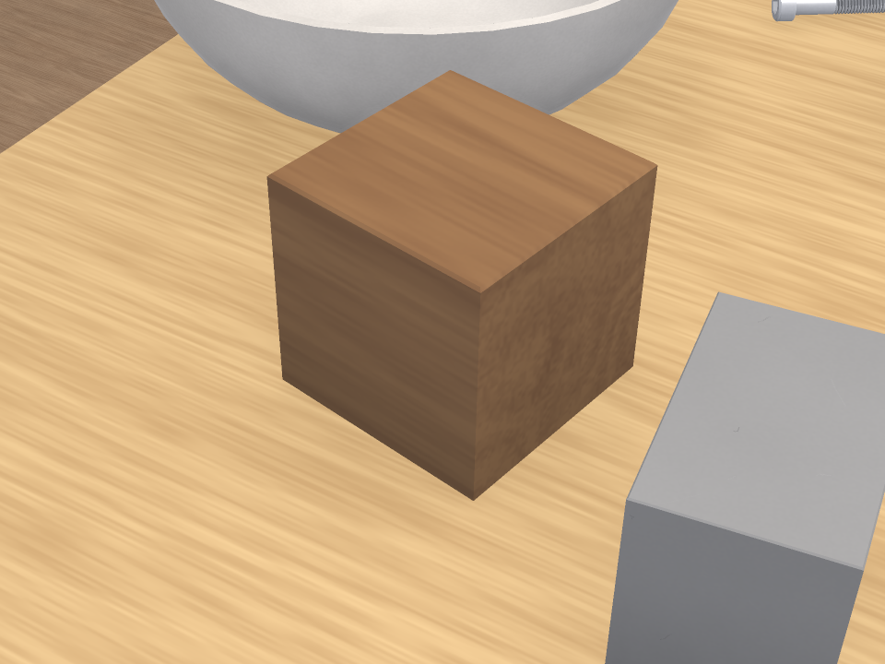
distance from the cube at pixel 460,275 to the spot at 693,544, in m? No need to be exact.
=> 0.07 m
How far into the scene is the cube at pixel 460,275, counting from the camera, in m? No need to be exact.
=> 0.27 m
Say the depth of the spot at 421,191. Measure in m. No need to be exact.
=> 0.29 m
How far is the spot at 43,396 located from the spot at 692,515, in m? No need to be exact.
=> 0.16 m
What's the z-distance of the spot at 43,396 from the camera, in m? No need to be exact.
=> 0.33 m
